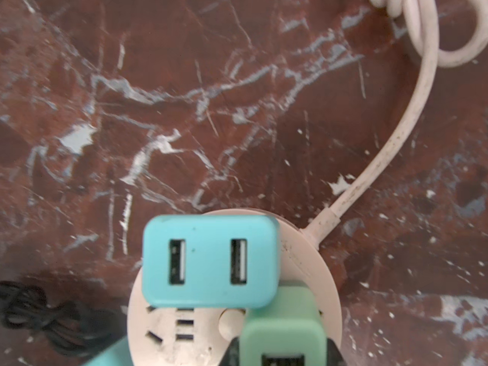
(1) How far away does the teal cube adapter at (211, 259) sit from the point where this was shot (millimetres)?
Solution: Approx. 76 mm
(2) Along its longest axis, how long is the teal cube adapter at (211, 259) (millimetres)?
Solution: Approx. 41 mm
